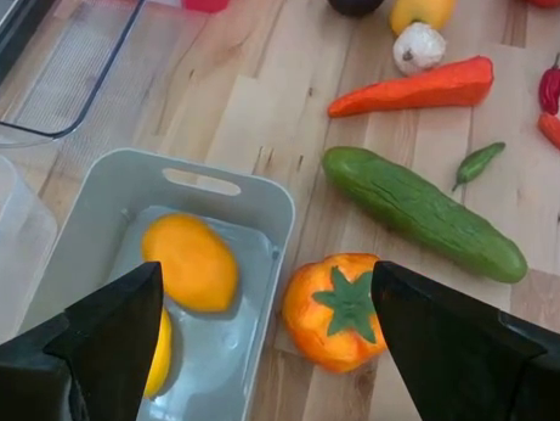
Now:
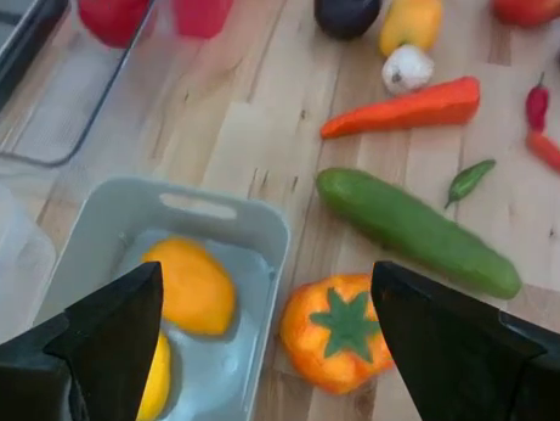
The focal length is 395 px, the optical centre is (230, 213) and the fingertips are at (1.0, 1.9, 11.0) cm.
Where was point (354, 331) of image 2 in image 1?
[357, 311]
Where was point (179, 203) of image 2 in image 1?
[182, 179]
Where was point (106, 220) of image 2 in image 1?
[108, 194]
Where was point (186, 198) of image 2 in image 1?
[190, 174]
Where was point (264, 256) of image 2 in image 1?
[267, 235]
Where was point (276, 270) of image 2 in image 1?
[279, 250]
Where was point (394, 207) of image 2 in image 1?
[400, 188]
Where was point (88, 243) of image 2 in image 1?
[90, 217]
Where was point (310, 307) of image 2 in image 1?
[313, 286]
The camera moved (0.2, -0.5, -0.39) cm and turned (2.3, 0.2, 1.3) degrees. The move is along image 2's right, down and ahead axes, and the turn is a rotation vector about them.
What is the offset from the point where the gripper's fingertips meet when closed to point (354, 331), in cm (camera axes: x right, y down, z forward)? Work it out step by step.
Same point in image 1: (357, 311)
Lens distortion: small
Without the rotation = (357, 311) rotated by (-2.3, -0.2, -1.3) degrees = (359, 325)
Disparity in y = 325 - 331 = -6 px, too small to triangulate
Estimated depth ≈ 24.0 cm
Right of the camera = (x - centre x) × depth / focal length = (354 - 230) × 24.0 / 395 = 7.5 cm
Down from the camera = (y - centre y) × depth / focal length = (331 - 213) × 24.0 / 395 = 7.2 cm
From the fingertips = (right, down, depth) - fingertips = (7.5, 7.2, 24.0) - (1.0, 1.9, 11.0) = (6.5, 5.3, 13.0) cm
If I closed now, would that point be between the fingertips? no
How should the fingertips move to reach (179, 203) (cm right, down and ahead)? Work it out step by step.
Same point in image 1: (182, 179)
Lens distortion: small
Without the rotation = (182, 179) rotated by (-2.3, -0.2, -1.3) degrees = (180, 196)
Disparity in y = 196 - 203 = -7 px, too small to triangulate
Estimated depth ≈ 28.5 cm
Right of the camera = (x - centre x) × depth / focal length = (179 - 230) × 28.5 / 395 = -3.7 cm
Down from the camera = (y - centre y) × depth / focal length = (203 - 213) × 28.5 / 395 = -0.7 cm
From the fingertips = (right, down, depth) - fingertips = (-3.7, -0.7, 28.5) - (1.0, 1.9, 11.0) = (-4.7, -2.6, 17.5) cm
If I closed now, would that point be between the fingertips? no
